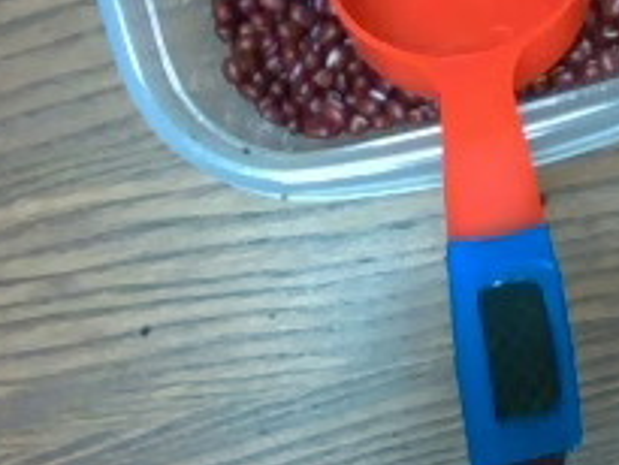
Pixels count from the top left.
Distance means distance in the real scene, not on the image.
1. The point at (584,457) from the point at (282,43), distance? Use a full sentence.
The point at (282,43) lies at a distance from the point at (584,457) of about 5.8 inches.
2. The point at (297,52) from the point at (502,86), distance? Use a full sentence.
The point at (502,86) lies at a distance from the point at (297,52) of about 2.8 inches.
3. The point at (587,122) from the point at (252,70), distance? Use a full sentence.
The point at (252,70) lies at a distance from the point at (587,122) of about 3.8 inches.
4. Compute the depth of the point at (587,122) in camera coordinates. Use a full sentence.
From where the picture was taken, the point at (587,122) is about 8.1 inches away.
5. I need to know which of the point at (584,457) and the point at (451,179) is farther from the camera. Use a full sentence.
Between the point at (584,457) and the point at (451,179), the greater distance from the camera belongs to the point at (584,457).
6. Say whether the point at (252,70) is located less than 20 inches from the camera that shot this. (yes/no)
Yes.
